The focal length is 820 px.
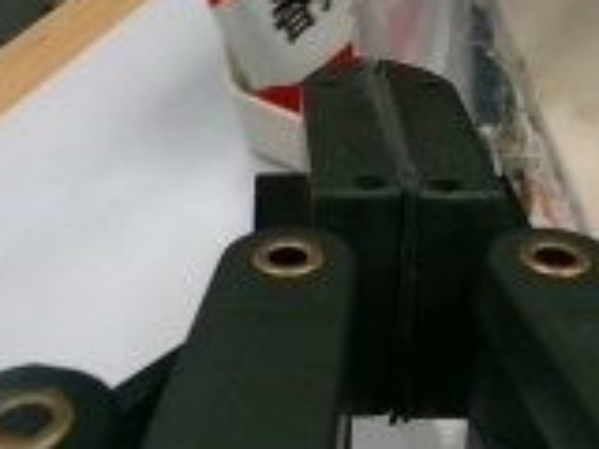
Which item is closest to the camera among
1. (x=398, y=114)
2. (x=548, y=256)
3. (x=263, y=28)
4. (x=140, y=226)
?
(x=548, y=256)

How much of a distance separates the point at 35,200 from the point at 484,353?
0.39 m

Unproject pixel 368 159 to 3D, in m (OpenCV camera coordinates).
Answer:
(0.008, -0.008, 0.094)

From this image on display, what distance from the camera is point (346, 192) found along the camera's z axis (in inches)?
3.43

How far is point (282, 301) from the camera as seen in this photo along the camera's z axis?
0.07m

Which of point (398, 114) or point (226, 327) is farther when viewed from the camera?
point (398, 114)

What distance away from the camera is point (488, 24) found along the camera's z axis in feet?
0.47

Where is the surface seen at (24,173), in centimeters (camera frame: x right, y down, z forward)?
(-15.3, -2.9, 45.5)

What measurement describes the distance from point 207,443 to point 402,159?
0.05 meters

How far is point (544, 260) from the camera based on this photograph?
0.262 ft

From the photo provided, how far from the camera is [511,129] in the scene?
0.13 m

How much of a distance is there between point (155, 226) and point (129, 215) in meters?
0.02

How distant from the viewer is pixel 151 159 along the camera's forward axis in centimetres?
45.9

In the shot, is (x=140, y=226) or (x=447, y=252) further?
(x=140, y=226)

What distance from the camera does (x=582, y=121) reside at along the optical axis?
457 millimetres

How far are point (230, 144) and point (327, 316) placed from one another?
399mm

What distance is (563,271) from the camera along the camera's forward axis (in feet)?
0.25

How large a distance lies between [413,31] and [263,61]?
0.825 ft

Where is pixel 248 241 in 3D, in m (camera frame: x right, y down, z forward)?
(-0.005, 0.002, 0.081)

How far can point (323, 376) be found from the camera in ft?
0.21

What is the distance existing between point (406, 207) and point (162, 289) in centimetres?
31.8

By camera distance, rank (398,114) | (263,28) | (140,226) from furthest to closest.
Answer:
(140,226), (263,28), (398,114)

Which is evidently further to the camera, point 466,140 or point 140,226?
point 140,226
